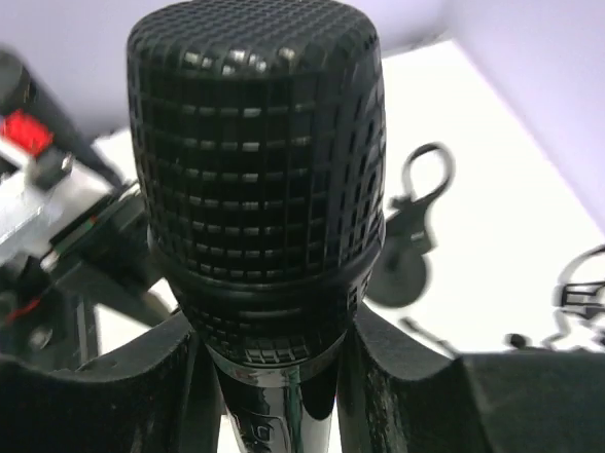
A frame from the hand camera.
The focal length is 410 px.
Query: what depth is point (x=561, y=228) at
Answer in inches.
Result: roughly 23.0 inches
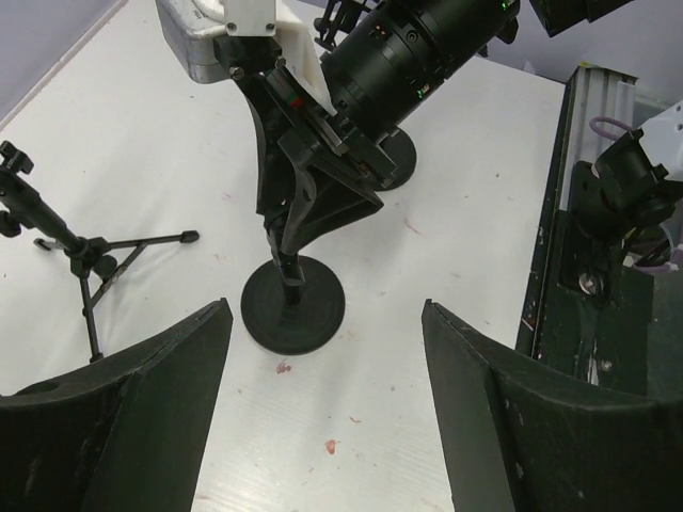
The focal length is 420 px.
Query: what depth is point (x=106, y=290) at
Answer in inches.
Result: roughly 17.7 inches
